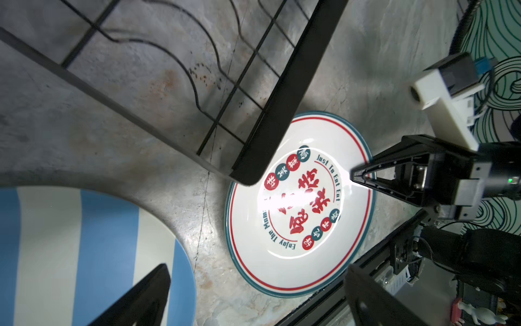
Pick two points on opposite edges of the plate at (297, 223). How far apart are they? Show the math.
Real span ≈ 20.8 cm
Edges: (242, 275), (366, 144)
Apparent span = √((366 - 242)² + (275 - 144)²) = 180 px
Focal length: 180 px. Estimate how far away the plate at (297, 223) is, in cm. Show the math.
Distance = focal length · real span / apparent span = 180 · 20.8 / 180 = 20.8 cm
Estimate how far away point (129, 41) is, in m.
0.133
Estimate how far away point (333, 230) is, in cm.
25.1
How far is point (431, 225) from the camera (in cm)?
41.9
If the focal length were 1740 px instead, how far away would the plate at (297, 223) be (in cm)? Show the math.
Distance = focal length · real span / apparent span = 1740 · 20.8 / 180 = 201.1 cm
